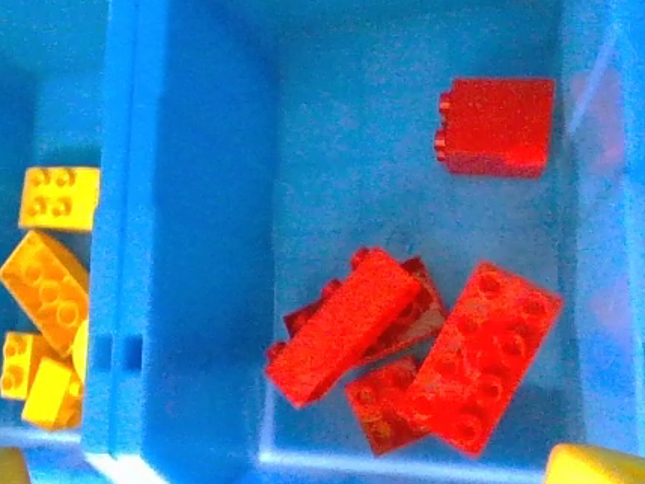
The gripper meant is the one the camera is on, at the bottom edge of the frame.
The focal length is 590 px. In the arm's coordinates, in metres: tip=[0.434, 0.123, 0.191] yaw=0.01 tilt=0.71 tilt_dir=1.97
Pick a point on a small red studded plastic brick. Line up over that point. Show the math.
Small red studded plastic brick: pixel (375, 394)
Where the gripper would land: (404, 412)
Gap right in the image ~ -0.011 m
Gap up in the image ~ 0.006 m
Image right, in the arm's axes = (cos(yaw), sin(yaw)) = (cos(0.01), sin(0.01)) = (1.000, 0.010)
Image up, in the arm's axes = (-sin(yaw), cos(yaw)) = (-0.010, 1.000)
Move = gap right * image right + gap up * image up = -0.011 * (1.000, 0.010) + 0.006 * (-0.010, 1.000) = (-0.011, 0.006) m
Target = tip + move = (0.434, 0.123) + (-0.011, 0.006) = (0.423, 0.129) m
Length of the move = sqrt((-0.011)**2 + 0.006**2) = 0.013 m
Lined up to begin with (within 0.02 m)? 0.013 < 0.02, so yes
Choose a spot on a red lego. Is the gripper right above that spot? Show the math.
Red lego: pixel (496, 119)
Where the gripper would land: (404, 412)
Gap right in the image ~ 0.042 m
Gap up in the image ~ 0.112 m
Image right, in the arm's axes = (cos(yaw), sin(yaw)) = (cos(0.01), sin(0.01)) = (1.000, 0.010)
Image up, in the arm's axes = (-sin(yaw), cos(yaw)) = (-0.010, 1.000)
Move = gap right * image right + gap up * image up = 0.042 * (1.000, 0.010) + 0.112 * (-0.010, 1.000) = (0.041, 0.112) m
Target = tip + move = (0.434, 0.123) + (0.041, 0.112) = (0.475, 0.235) m
Length of the move = sqrt(0.041**2 + 0.112**2) = 0.119 m
Lined up (within 0.02 m)? 0.119 >= 0.02, so no
